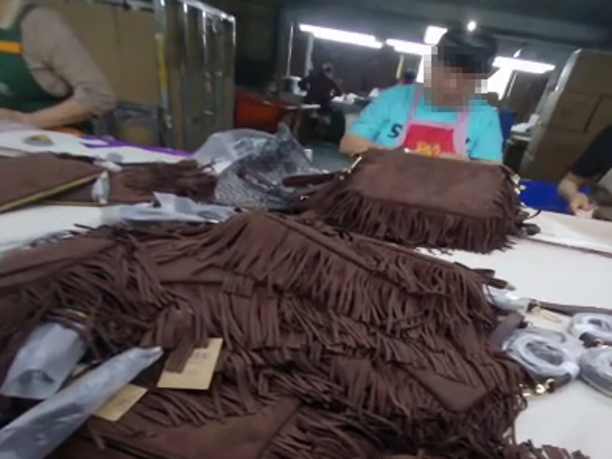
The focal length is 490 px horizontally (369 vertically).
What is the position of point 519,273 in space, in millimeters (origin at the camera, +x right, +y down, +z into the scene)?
(402, 101, 888)

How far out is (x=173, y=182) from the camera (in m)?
1.185

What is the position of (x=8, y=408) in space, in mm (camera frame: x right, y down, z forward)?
(-215, 171, 353)

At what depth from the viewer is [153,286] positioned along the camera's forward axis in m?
0.459

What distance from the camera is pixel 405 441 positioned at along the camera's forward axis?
356mm

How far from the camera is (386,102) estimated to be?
6.084ft

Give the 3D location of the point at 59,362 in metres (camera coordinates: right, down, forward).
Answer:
(-0.175, 0.126, 0.356)

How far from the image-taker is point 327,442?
1.103 feet

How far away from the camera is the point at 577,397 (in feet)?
1.573

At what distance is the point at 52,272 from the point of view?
1.540 ft

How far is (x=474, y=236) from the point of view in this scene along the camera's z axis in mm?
1011

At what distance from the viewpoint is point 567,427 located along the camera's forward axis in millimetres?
422
